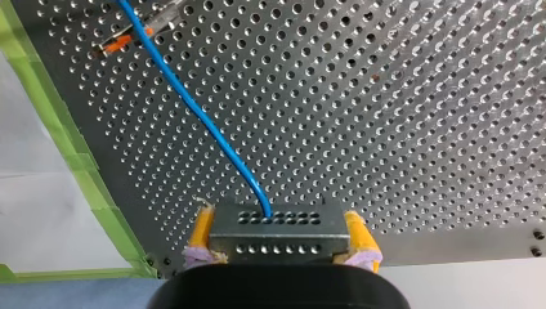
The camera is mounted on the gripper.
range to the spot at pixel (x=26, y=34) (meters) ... 0.402
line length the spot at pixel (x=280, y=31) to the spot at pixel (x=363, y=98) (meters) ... 0.107
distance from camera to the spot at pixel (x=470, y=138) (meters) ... 0.405
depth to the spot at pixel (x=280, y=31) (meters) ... 0.369
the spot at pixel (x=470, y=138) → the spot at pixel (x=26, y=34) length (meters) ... 0.473
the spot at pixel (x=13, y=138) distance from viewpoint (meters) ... 0.498
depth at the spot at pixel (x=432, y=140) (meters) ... 0.413
